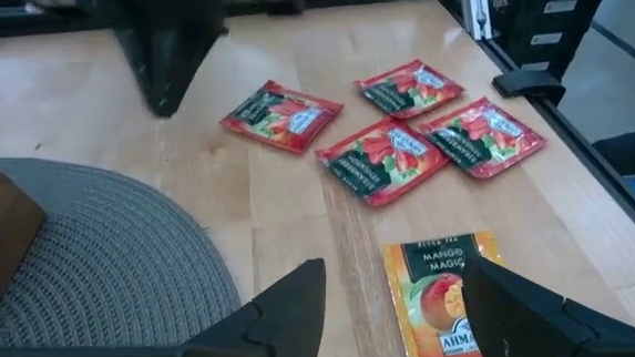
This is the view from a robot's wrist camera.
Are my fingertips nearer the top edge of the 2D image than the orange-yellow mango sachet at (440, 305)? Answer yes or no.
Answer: Yes.
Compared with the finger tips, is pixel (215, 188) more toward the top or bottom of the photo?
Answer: Top.
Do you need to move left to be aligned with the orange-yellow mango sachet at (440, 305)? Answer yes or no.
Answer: No.
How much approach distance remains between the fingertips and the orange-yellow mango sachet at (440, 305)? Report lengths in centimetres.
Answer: 5.5
